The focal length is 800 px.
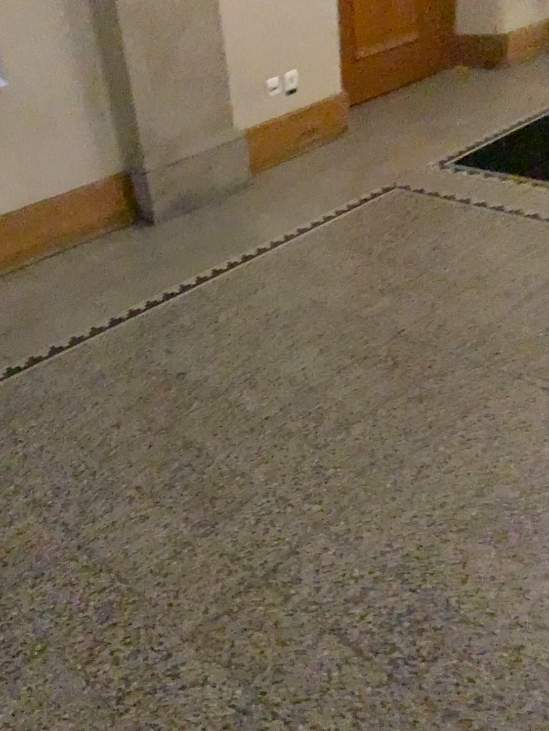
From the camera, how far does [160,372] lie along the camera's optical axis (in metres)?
2.49

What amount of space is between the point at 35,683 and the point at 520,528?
3.48 feet

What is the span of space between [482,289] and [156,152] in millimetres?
1573

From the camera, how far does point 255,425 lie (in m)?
2.21

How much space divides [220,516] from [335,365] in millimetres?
689

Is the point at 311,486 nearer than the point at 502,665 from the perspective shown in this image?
No

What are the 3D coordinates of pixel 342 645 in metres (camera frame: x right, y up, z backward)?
(0.13, -0.54, -1.58)

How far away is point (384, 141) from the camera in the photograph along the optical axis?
4173 millimetres

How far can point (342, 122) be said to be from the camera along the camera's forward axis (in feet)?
14.6

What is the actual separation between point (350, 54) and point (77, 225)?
206 cm

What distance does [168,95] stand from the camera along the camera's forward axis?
3414mm

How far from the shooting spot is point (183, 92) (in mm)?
3456

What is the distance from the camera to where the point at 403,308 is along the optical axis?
8.80 feet

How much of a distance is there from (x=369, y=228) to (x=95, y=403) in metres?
1.44

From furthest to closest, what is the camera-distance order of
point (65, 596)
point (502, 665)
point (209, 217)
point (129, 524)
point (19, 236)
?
1. point (209, 217)
2. point (19, 236)
3. point (129, 524)
4. point (65, 596)
5. point (502, 665)

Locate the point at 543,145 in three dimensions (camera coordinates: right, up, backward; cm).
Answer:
(131, 108, -389)

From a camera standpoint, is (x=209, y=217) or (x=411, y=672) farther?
(x=209, y=217)

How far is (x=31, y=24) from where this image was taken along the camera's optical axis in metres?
2.99

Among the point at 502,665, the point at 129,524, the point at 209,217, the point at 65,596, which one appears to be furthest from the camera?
the point at 209,217

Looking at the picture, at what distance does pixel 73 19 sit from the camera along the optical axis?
3136 mm

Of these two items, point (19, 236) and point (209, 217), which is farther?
point (209, 217)

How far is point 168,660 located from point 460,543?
0.67 m

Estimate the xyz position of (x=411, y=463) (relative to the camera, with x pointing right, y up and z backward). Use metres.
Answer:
(0.34, -0.24, -2.02)
